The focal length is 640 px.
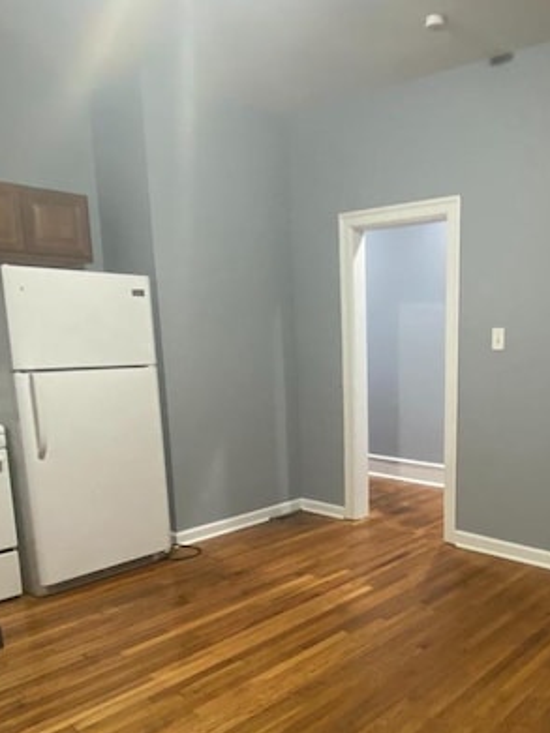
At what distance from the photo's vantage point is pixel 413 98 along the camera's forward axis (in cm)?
377

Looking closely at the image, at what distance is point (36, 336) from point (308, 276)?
1.79m

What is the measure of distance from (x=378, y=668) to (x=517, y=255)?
7.26ft

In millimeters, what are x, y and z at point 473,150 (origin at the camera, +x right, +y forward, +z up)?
(1096, 3485, 1137)

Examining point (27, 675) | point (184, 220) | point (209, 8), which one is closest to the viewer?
point (27, 675)

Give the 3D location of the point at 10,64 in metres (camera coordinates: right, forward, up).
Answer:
(-1.30, 3.97, 1.51)

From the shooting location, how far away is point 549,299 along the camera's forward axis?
317cm

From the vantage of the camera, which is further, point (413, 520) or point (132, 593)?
point (413, 520)

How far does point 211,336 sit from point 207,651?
206 cm

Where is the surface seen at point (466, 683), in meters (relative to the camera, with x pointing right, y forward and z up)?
(0.71, 2.14, -1.19)

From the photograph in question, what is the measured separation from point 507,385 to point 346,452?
1.32m

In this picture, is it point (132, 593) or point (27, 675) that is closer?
point (27, 675)

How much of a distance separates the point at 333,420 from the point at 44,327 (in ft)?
6.03

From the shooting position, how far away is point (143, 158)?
3.89 meters

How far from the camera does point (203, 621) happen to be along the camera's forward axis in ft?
9.52

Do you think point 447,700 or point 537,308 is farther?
point 537,308

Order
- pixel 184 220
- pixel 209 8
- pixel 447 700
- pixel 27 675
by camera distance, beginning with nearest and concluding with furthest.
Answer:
pixel 447 700 → pixel 27 675 → pixel 209 8 → pixel 184 220

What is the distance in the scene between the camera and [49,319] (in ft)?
11.2

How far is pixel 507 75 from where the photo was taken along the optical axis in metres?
3.33

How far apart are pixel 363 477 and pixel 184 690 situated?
2.28 m

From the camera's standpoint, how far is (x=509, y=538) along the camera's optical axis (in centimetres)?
335

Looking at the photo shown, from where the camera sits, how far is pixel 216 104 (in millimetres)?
4167

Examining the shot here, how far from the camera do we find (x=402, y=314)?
17.8 ft
